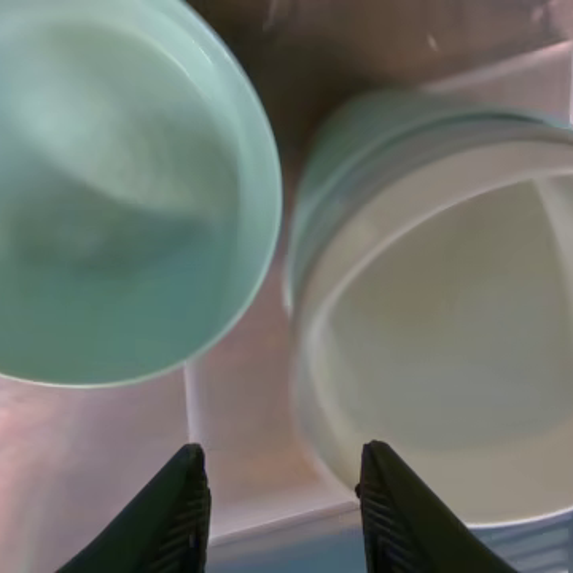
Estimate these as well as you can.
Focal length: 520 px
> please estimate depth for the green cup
185 mm.
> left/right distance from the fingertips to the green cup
90 mm to the left.
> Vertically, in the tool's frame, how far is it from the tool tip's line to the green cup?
28 mm up.
